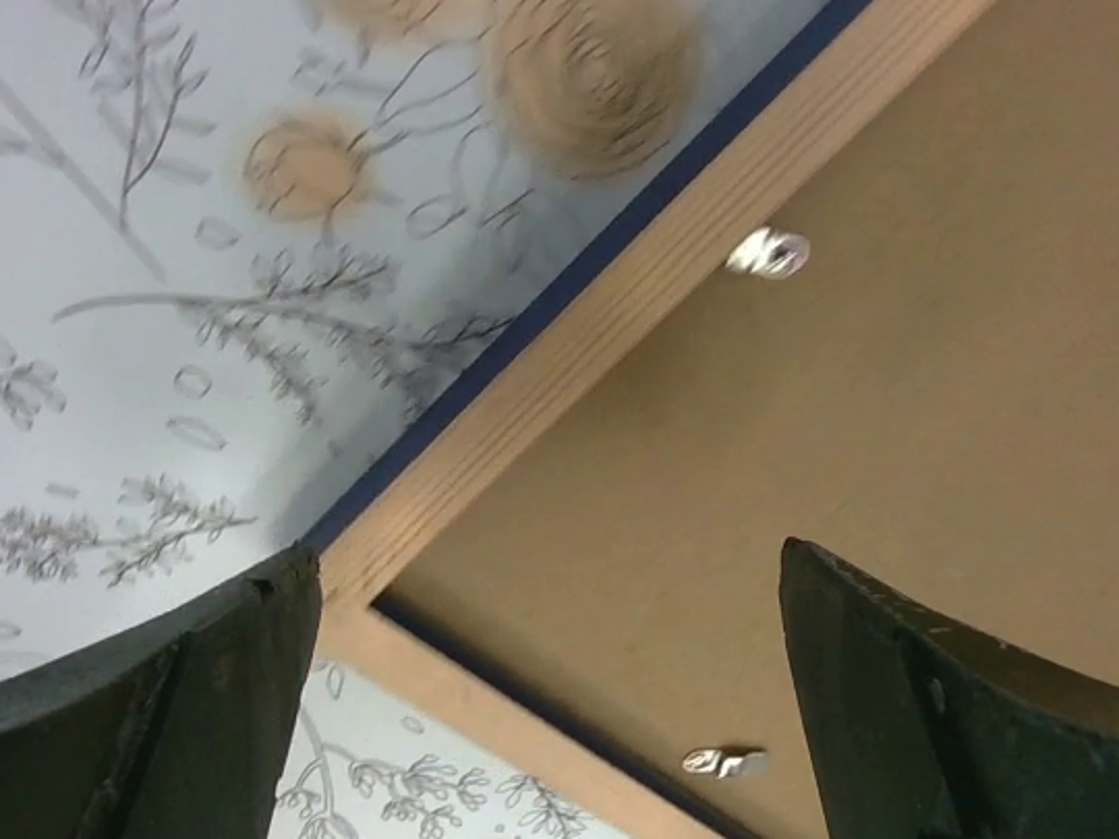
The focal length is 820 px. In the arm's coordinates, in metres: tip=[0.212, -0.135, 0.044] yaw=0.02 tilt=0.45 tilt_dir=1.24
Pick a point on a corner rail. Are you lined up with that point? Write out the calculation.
Corner rail: pixel (566, 359)
Where the gripper would land: (523, 490)
Error right in the image ≈ 0.008 m
Error up in the image ≈ 0.033 m
Image right, in the arm's axes = (cos(yaw), sin(yaw)) = (cos(0.02), sin(0.02)) = (1.000, 0.020)
Image up, in the arm's axes = (-sin(yaw), cos(yaw)) = (-0.020, 1.000)
Move = error right × image right + error up × image up = 0.008 × (1.000, 0.020) + 0.033 × (-0.020, 1.000) = (0.007, 0.033) m
Target = tip + move = (0.212, -0.135) + (0.007, 0.033) = (0.219, -0.102) m
Distance to move = √(0.007² + 0.033²) = 0.034 m
Lined up (within 0.02 m)? 0.034 ≥ 0.02, so no
